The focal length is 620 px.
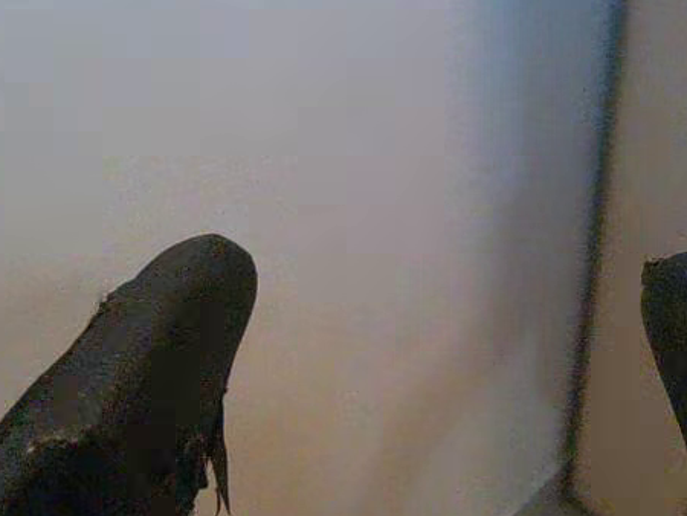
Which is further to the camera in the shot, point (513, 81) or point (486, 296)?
point (486, 296)

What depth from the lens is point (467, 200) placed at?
1.347 ft

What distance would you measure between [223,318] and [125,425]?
27 mm

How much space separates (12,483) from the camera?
0.058 metres

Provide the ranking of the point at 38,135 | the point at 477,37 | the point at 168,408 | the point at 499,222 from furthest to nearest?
the point at 499,222
the point at 477,37
the point at 38,135
the point at 168,408

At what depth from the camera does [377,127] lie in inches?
13.00

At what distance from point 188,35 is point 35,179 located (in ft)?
0.252

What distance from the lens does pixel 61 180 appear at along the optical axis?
0.243 meters

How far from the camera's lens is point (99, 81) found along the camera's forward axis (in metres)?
0.233

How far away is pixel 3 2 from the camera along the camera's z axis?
0.205m

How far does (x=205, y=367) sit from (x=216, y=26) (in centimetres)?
19.7

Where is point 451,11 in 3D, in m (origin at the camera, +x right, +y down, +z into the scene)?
(0.056, -0.128, 0.319)

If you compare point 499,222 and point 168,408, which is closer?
point 168,408

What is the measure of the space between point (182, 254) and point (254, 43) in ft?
0.624

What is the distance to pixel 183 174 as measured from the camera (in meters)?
0.273

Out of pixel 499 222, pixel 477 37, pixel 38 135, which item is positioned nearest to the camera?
pixel 38 135

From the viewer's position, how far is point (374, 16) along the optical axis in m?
0.292

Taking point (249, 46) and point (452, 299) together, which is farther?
point (452, 299)

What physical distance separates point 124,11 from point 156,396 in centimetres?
19.4

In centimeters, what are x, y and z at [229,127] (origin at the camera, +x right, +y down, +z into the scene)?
(-4.9, -5.6, 27.4)

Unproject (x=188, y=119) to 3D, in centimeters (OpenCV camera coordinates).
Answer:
(-6.3, -5.6, 26.1)

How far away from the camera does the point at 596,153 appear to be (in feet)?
1.546
